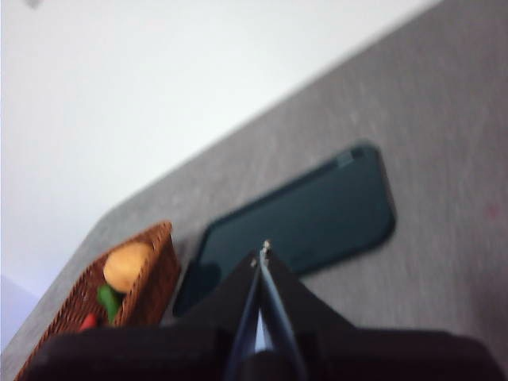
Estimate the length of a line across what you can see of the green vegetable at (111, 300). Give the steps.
True size ≈ 2.6 cm
Edges: (102, 306), (119, 297)
Size in the image = √((119 − 102)² + (306 − 297)²) = 19 px
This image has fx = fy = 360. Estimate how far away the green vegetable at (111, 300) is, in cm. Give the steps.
Depth = focal length × true size / size in the image = 360 × 2.6 / 19 = 49.3 cm
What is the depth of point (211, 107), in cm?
81.9
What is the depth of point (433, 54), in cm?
45.9
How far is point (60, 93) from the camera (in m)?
0.86
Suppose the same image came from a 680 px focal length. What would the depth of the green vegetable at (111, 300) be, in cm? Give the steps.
Depth = focal length × true size / size in the image = 680 × 2.6 / 19 = 93.1 cm
